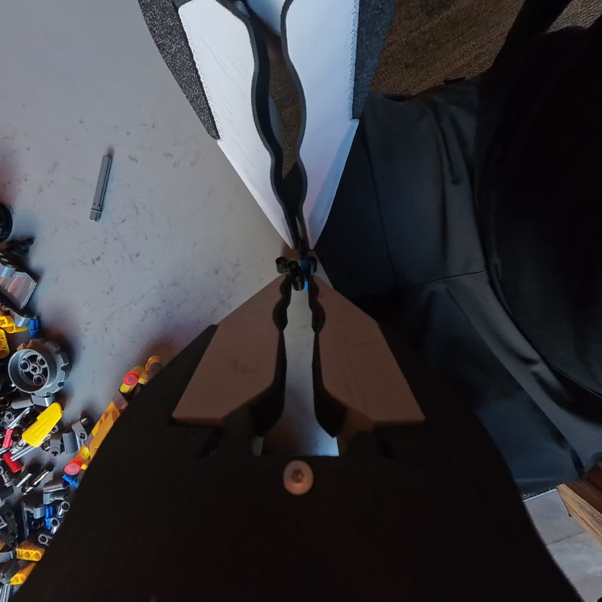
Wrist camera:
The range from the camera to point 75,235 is 17.5 cm.
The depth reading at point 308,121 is 10.2 cm.
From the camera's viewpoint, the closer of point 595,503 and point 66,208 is point 66,208.
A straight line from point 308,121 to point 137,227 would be 13.5 cm long.
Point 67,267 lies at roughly 17.7 cm from the camera.
